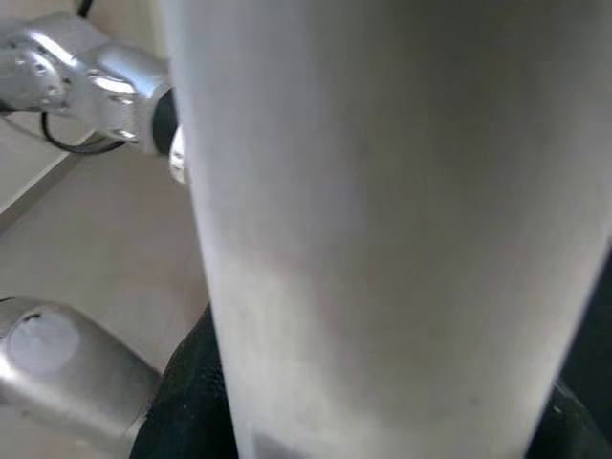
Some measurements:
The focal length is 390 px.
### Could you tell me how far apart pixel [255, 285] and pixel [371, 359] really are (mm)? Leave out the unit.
22

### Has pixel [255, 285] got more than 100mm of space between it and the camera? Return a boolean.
False

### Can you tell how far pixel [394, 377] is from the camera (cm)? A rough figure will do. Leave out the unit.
6

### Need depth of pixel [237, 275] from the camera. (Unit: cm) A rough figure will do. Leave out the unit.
6

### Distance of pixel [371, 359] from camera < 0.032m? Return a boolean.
False

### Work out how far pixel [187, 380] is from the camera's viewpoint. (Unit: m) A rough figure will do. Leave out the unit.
0.07

